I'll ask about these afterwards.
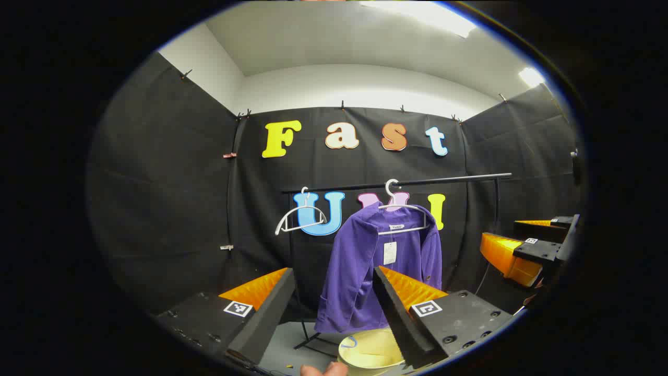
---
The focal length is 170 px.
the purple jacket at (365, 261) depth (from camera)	45.5 cm
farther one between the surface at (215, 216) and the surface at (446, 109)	the surface at (446, 109)
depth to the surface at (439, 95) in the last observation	124.4 cm
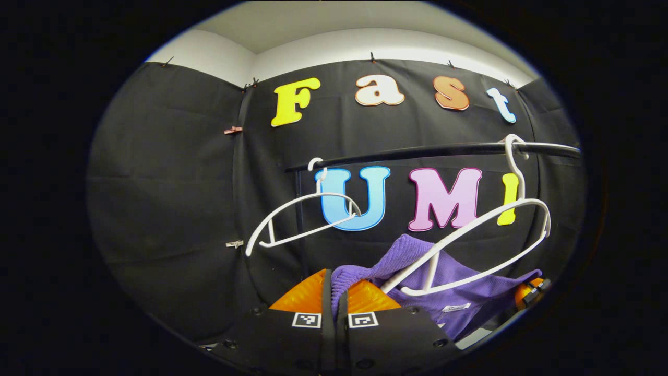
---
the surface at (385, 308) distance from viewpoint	7.1 cm
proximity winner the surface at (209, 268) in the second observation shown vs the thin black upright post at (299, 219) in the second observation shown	the thin black upright post at (299, 219) in the second observation shown
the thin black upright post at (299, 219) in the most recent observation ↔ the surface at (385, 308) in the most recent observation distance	42.0 cm
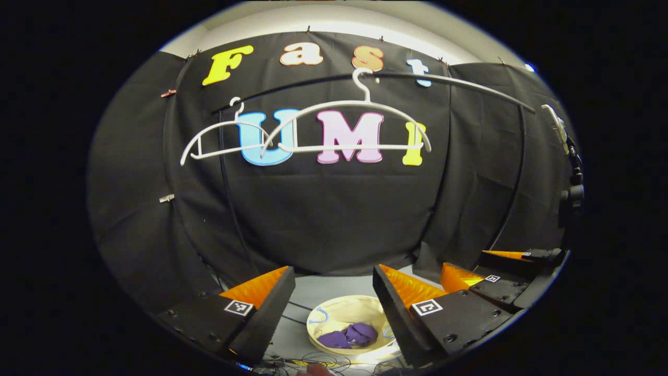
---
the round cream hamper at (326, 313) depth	54.0 cm
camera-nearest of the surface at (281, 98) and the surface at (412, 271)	the surface at (281, 98)
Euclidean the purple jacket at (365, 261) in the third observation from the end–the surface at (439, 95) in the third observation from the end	190.1 cm
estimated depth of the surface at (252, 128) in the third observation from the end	106.7 cm
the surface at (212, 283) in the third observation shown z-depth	78.5 cm
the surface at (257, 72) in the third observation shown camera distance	55.4 cm
